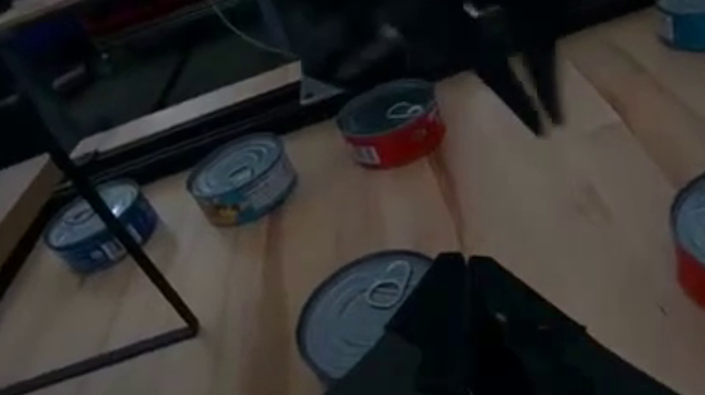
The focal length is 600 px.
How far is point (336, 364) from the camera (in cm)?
28.9
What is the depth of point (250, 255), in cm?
43.2
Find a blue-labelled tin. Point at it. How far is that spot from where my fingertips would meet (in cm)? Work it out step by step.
Where the fingertips would meet: at (478, 286), depth ≈ 11.0 cm
Blue-labelled tin: at (240, 185), depth ≈ 45.4 cm
Forward = object depth − fingertip depth = 45.4 − 11.0 = 34.4 cm
Right of the fingertips ≈ -14.8 cm
Down from the fingertips ≈ -1.7 cm
Straight-line distance = √(forward² + right² + down²) = √(34.4² + (-14.8)² + (-1.7)²) = 37.5 cm
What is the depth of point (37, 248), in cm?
53.9
